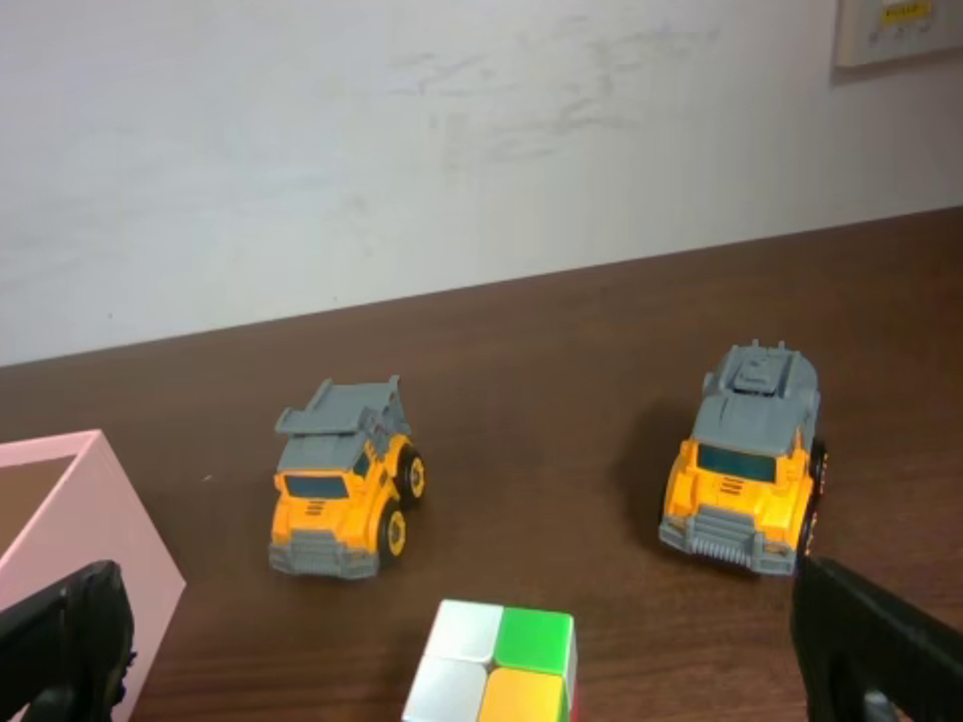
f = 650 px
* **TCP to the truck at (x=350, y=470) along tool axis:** 18.5 cm
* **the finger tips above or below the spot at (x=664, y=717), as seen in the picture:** above
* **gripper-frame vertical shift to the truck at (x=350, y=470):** 10.4 cm down
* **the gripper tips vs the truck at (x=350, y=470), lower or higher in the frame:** lower
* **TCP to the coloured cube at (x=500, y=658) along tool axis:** 8.7 cm
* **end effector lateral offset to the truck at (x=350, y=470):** 4.5 cm left
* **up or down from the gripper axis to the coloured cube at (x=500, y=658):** down
